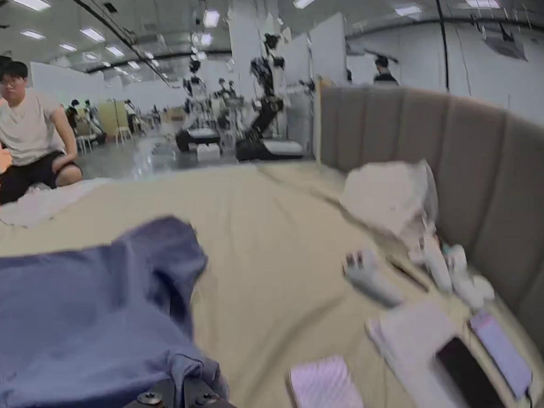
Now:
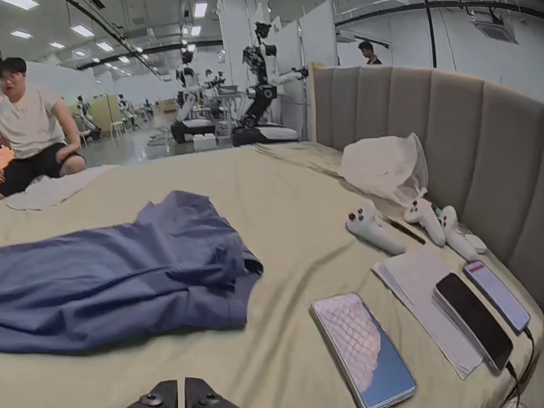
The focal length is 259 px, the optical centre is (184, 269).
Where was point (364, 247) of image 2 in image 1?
[360, 297]
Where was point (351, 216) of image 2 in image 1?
[349, 260]
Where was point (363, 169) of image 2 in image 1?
[368, 201]
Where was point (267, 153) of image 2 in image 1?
[267, 175]
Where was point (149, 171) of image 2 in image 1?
[140, 191]
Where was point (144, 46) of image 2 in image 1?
[154, 53]
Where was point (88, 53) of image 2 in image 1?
[99, 56]
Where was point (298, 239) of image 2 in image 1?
[287, 286]
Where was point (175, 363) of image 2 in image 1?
out of view
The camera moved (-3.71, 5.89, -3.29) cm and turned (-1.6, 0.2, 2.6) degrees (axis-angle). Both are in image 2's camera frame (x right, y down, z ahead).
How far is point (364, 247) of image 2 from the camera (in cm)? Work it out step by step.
In image 1: (360, 297)
Lens distortion: too large to triangulate
Depth: about 36.8 cm
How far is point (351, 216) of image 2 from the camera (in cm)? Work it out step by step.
In image 1: (349, 260)
Lens distortion: too large to triangulate
Depth: about 40.5 cm
